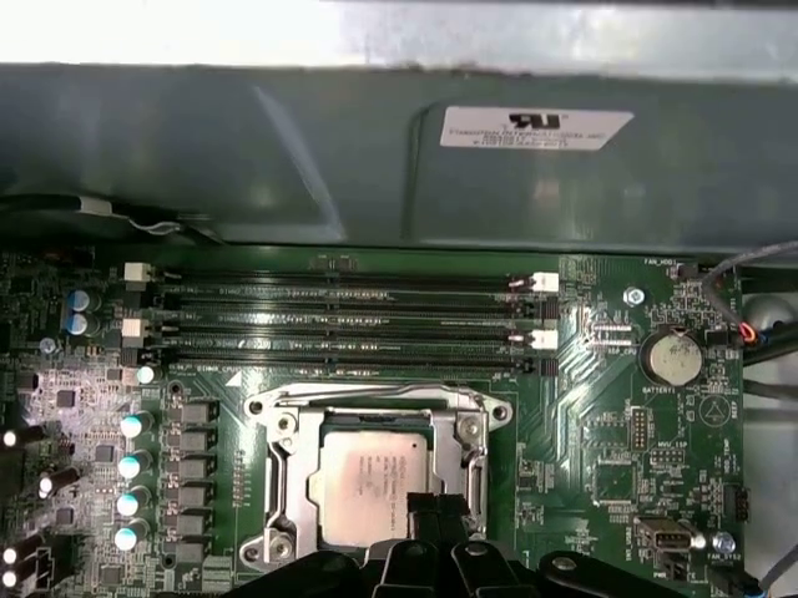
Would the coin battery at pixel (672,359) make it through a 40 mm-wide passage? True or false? True.
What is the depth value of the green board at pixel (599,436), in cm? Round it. Approximately 19 cm.
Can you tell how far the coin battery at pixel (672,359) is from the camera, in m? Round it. Approximately 0.19 m.
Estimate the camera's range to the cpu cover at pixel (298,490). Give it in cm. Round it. Approximately 18 cm.
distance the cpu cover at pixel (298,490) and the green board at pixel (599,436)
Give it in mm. Approximately 117 mm.
